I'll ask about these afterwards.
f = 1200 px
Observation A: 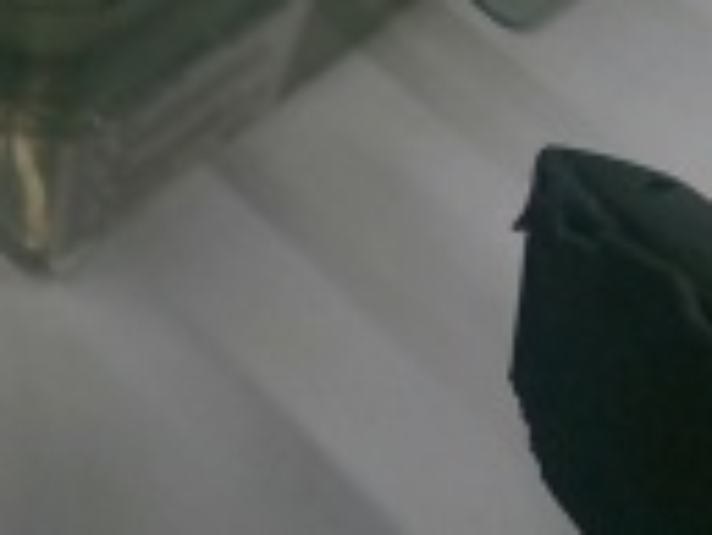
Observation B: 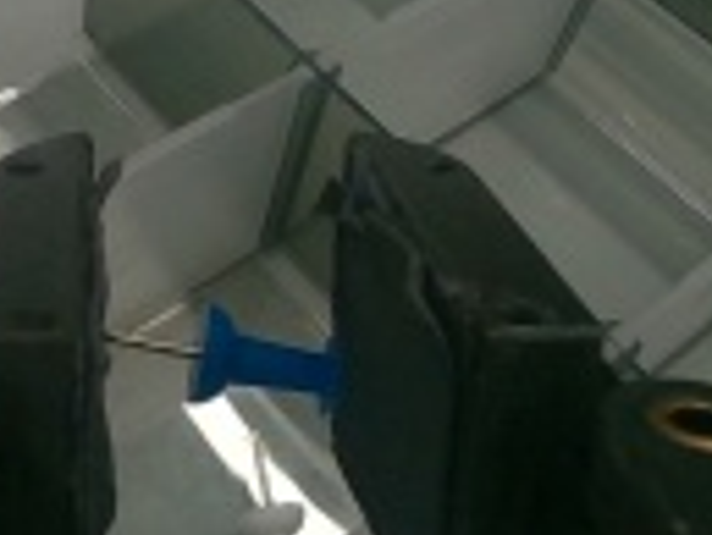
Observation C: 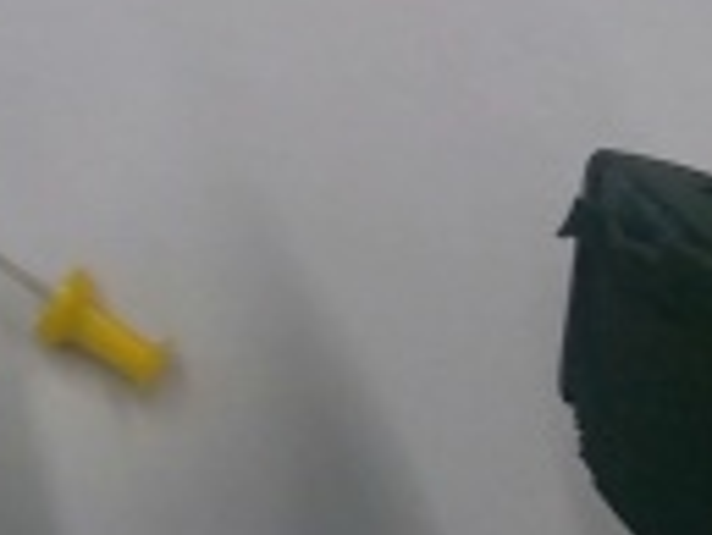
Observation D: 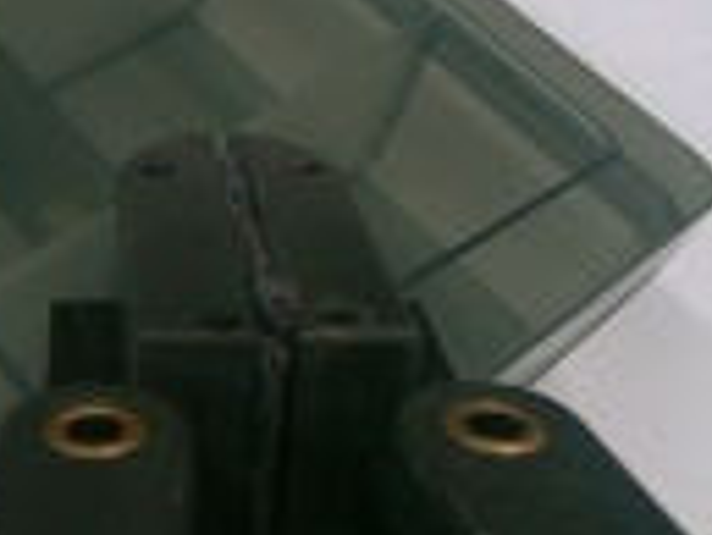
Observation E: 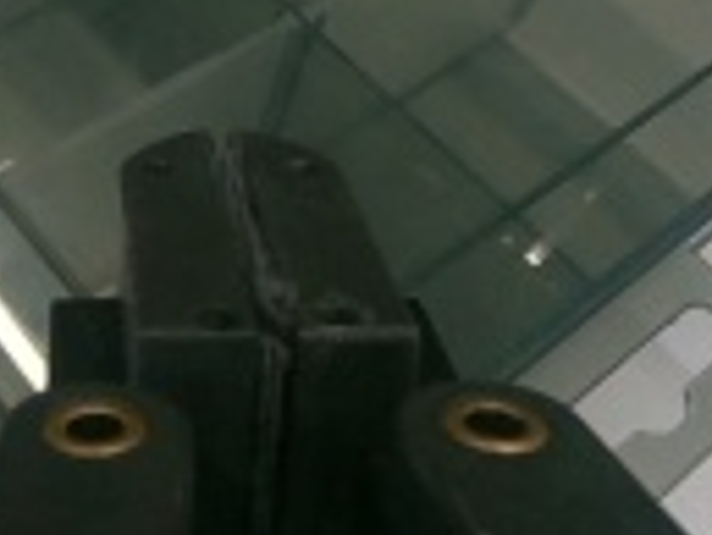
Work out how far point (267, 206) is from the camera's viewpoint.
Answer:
9.5 centimetres
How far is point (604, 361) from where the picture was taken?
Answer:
14.1 centimetres
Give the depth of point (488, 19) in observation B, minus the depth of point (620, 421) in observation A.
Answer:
9.0 centimetres
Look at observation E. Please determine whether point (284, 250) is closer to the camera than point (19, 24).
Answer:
Yes
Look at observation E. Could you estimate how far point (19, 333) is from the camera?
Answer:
11.5 centimetres
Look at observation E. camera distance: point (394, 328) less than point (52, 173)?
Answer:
Yes
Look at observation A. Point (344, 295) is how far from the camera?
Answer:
13.8 centimetres
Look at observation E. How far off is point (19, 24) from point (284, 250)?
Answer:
11.7 centimetres
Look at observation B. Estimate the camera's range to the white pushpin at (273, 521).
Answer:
16.2 centimetres
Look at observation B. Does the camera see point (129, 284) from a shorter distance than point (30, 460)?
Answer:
No
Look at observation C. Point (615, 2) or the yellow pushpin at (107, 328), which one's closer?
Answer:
The yellow pushpin at (107, 328)
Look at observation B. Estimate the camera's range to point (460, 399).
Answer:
7.6 centimetres
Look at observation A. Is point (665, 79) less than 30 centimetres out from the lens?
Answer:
Yes
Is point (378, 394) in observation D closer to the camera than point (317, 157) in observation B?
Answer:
Yes
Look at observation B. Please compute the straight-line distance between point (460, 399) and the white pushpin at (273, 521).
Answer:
9.1 centimetres
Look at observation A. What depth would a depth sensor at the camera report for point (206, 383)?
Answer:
12.9 centimetres
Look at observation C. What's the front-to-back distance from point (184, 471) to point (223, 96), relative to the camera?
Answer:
2.1 centimetres
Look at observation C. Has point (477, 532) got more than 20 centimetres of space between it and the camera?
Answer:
No
